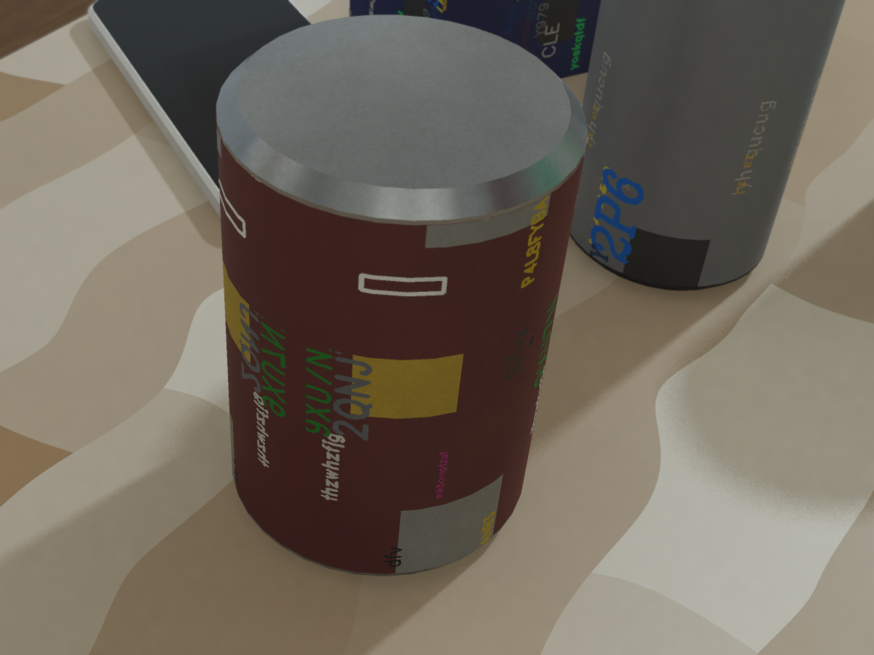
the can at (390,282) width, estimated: 7 cm.
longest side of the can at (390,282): 13 cm.
